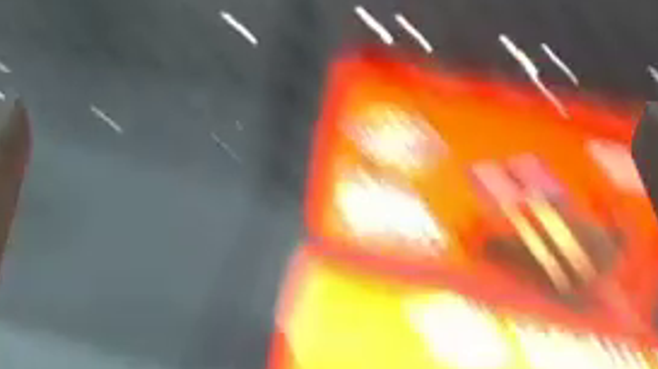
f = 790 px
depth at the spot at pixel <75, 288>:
375 millimeters
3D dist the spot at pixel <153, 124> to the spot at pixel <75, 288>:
122 millimeters
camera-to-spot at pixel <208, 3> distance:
414 millimeters
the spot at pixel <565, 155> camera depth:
385 millimeters
